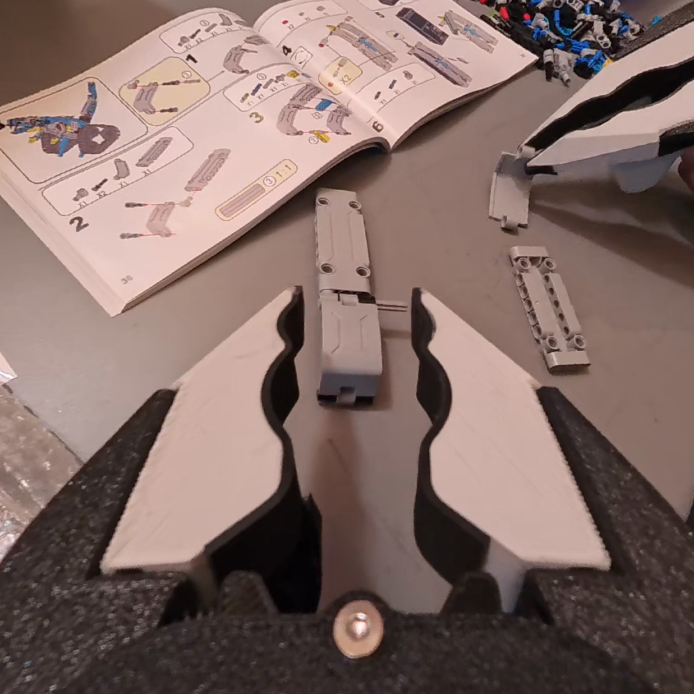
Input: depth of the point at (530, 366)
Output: The depth of the point at (530, 366) is 222 millimetres.
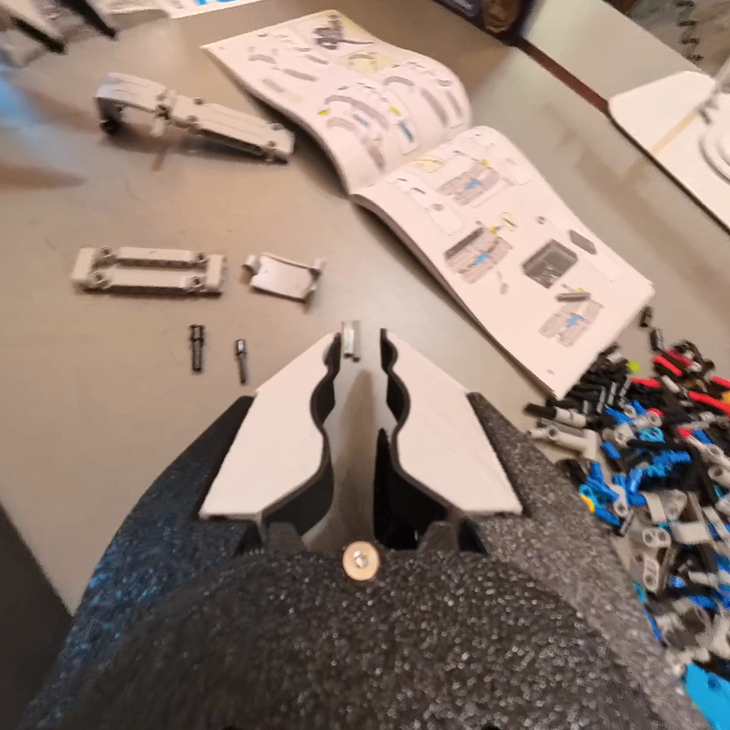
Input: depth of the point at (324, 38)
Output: The depth of the point at (324, 38) is 255 millimetres.
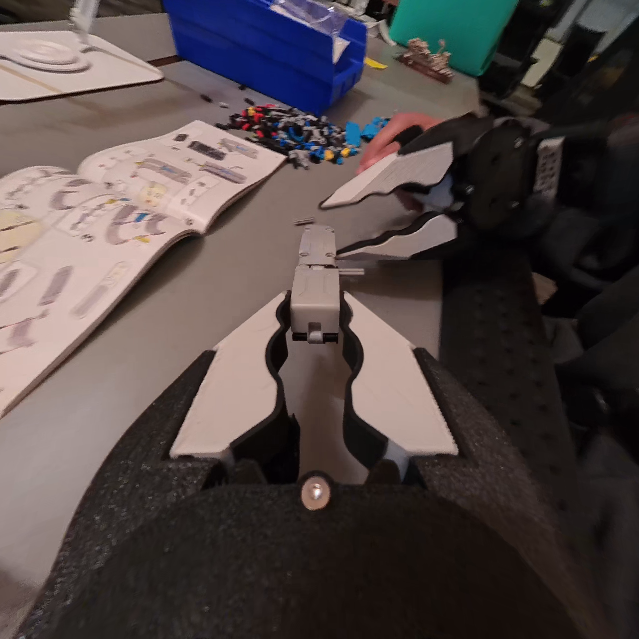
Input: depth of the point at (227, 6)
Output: The depth of the point at (227, 6) is 384 millimetres.
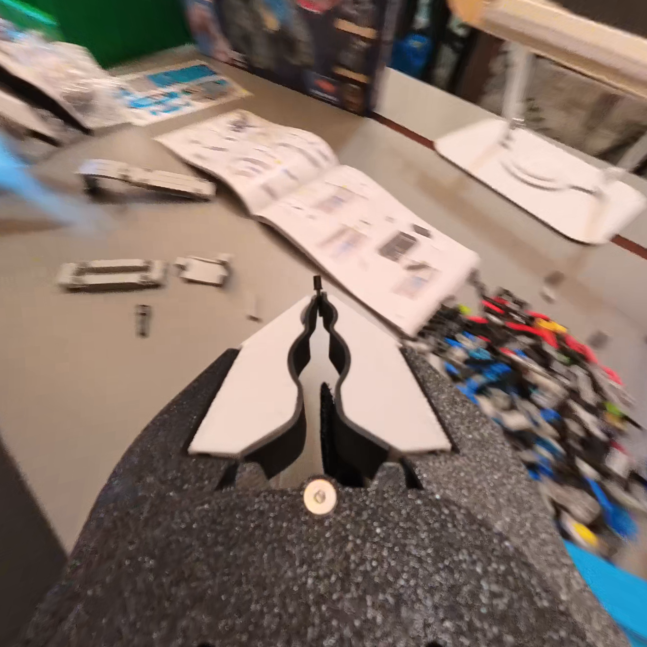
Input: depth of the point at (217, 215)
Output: The depth of the point at (217, 215) is 270 millimetres.
